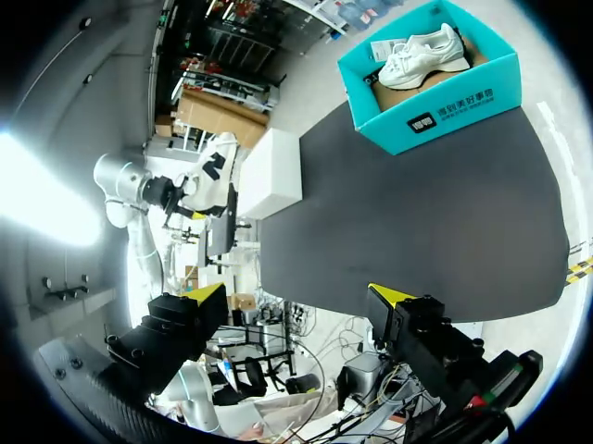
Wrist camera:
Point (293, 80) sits 107.2 in from the camera.
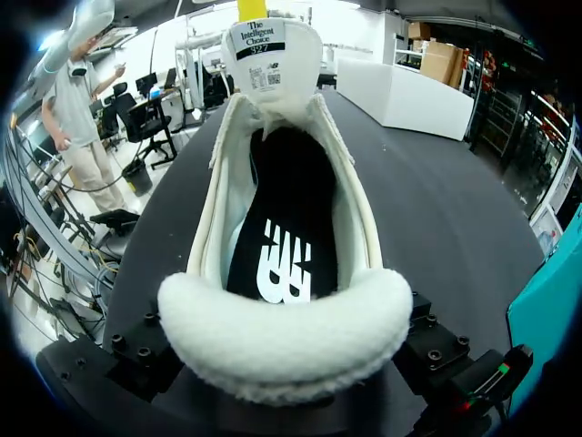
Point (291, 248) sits 4.4 in from the camera.
